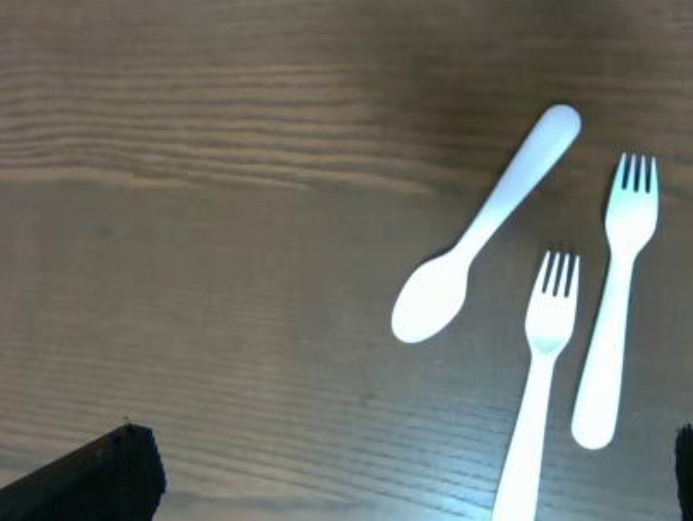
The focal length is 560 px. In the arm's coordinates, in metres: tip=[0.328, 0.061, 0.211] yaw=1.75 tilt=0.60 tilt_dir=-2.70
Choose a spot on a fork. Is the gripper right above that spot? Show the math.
Fork: pixel (633, 197)
Where the gripper would land: (478, 370)
Error right in the image ≈ 0.085 m
Error up in the image ≈ 0.093 m
Image right, in the arm's axes = (cos(yaw), sin(yaw)) = (cos(1.75), sin(1.75)) = (-0.178, 0.984)
Image up, in the arm's axes = (-sin(yaw), cos(yaw)) = (-0.984, -0.178)
Move = error right × image right + error up × image up = 0.085 × (-0.178, 0.984) + 0.093 × (-0.984, -0.178) = (-0.107, 0.067) m
Target = tip + move = (0.328, 0.061) + (-0.107, 0.067) = (0.221, 0.128) m
Length of the move = √((-0.107)² + 0.067²) = 0.126 m
Lined up (within 0.02 m)? 0.126 ≥ 0.02, so no
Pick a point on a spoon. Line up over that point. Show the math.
Spoon: pixel (432, 295)
Where the gripper would land: (478, 370)
Error right in the image ≈ -0.026 m
Error up in the image ≈ 0.041 m
Image right, in the arm's axes = (cos(yaw), sin(yaw)) = (cos(1.75), sin(1.75)) = (-0.178, 0.984)
Image up, in the arm's axes = (-sin(yaw), cos(yaw)) = (-0.984, -0.178)
Move = error right × image right + error up × image up = -0.026 × (-0.178, 0.984) + 0.041 × (-0.984, -0.178) = (-0.036, -0.033) m
Target = tip + move = (0.328, 0.061) + (-0.036, -0.033) = (0.292, 0.028) m
Length of the move = √((-0.036)² + (-0.033)²) = 0.049 m
Lined up to begin with (within 0.02 m)? 0.049 ≥ 0.02, so no
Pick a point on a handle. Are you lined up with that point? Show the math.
Handle: pixel (553, 132)
Where the gripper would land: (478, 370)
Error right in the image ≈ 0.044 m
Error up in the image ≈ 0.132 m
Image right, in the arm's axes = (cos(yaw), sin(yaw)) = (cos(1.75), sin(1.75)) = (-0.178, 0.984)
Image up, in the arm's axes = (-sin(yaw), cos(yaw)) = (-0.984, -0.178)
Move = error right × image right + error up × image up = 0.044 × (-0.178, 0.984) + 0.132 × (-0.984, -0.178) = (-0.138, 0.020) m
Target = tip + move = (0.328, 0.061) + (-0.138, 0.020) = (0.190, 0.081) m
Length of the move = √((-0.138)² + 0.020²) = 0.139 m
Lined up (within 0.02 m)? 0.139 ≥ 0.02, so no
